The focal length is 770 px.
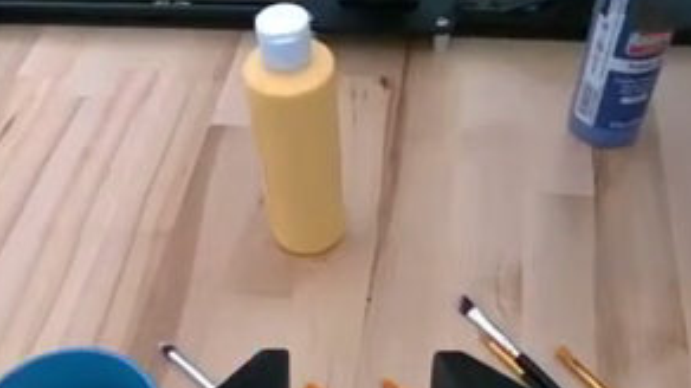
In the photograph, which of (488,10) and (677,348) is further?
(488,10)

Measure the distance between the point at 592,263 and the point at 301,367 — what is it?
19.1 centimetres

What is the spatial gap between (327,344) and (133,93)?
0.284 metres

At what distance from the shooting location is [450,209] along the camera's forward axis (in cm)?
51.6

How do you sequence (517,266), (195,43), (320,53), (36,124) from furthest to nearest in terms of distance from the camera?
(195,43), (36,124), (517,266), (320,53)

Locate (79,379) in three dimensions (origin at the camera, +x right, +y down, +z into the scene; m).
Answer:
(-0.115, 0.080, 0.317)

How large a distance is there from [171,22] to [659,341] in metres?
0.462

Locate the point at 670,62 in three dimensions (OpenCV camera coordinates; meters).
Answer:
(0.245, -0.098, 0.605)

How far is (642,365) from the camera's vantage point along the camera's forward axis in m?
0.432

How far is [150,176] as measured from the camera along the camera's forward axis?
21.64 inches

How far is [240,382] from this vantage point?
9.2 centimetres

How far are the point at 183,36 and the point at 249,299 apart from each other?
0.285 meters

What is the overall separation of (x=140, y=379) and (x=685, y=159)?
1.317 ft

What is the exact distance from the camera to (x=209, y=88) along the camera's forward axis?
2.009 feet

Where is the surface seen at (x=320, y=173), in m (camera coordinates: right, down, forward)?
(-0.015, -0.011, 0.447)

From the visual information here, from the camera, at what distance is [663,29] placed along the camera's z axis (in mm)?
401

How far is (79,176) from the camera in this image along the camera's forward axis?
21.78 inches

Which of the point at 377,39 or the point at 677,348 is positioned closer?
the point at 677,348

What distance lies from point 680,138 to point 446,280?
0.676ft

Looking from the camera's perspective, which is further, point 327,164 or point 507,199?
point 507,199

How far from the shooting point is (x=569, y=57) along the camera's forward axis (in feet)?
2.010

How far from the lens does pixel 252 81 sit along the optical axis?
1.323 ft

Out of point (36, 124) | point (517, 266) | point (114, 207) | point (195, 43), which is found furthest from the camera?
point (195, 43)
